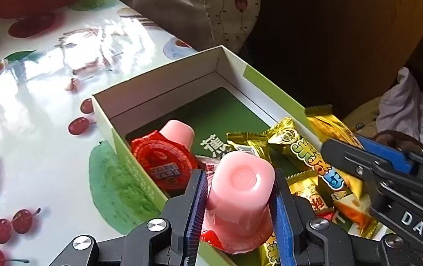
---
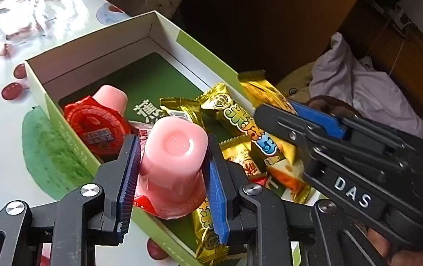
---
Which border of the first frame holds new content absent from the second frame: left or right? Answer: left
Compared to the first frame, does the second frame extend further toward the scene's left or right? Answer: right
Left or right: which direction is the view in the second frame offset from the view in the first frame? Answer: right
